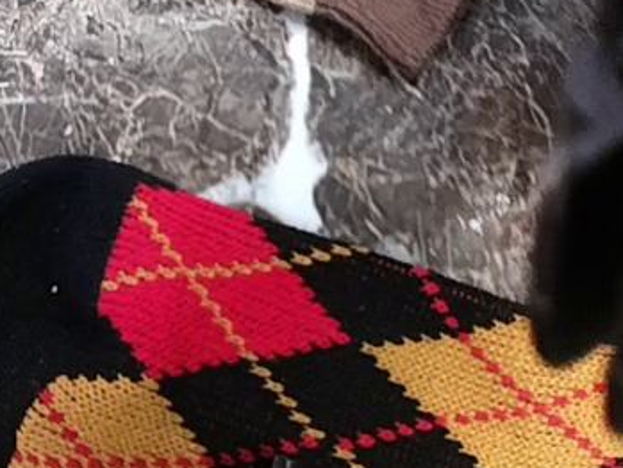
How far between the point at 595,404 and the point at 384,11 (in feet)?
0.301

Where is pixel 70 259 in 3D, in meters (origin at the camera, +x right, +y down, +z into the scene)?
(-0.045, 0.005, 0.108)

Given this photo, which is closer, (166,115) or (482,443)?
(482,443)

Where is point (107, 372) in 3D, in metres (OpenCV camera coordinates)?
(-0.035, 0.025, 0.102)

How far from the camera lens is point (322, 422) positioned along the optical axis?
0.331 ft

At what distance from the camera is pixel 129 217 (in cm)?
11.1

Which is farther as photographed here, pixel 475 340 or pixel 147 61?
pixel 147 61

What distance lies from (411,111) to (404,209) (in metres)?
0.023

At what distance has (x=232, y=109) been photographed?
127mm

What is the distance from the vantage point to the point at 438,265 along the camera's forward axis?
0.117 metres

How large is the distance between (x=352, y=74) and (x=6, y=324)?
8.8cm

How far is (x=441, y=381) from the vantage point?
0.339 ft

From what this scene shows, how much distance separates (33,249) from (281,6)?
0.257 feet

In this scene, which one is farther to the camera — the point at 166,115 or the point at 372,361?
the point at 166,115

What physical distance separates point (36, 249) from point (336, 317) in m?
0.058

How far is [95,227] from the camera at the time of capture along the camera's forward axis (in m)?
0.110

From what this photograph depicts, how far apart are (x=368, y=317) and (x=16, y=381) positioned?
6.5cm

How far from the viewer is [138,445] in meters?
0.098

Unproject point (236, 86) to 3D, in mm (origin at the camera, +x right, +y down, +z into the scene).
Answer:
(-16, -32, 129)

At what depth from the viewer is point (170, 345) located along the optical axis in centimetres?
10.4

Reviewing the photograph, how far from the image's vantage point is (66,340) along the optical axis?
104 mm
